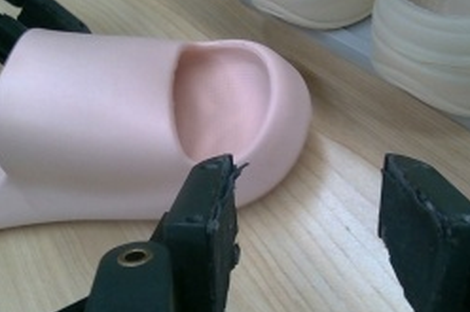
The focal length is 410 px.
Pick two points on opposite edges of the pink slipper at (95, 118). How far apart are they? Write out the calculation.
Physical size ≈ 9.3 cm
Endpoints: (89, 34), (103, 218)
Apparent size = √((103 - 89)² + (218 - 34)²) = 185 px
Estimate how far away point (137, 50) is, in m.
0.197
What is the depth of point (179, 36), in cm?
29.3
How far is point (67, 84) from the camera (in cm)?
18.3
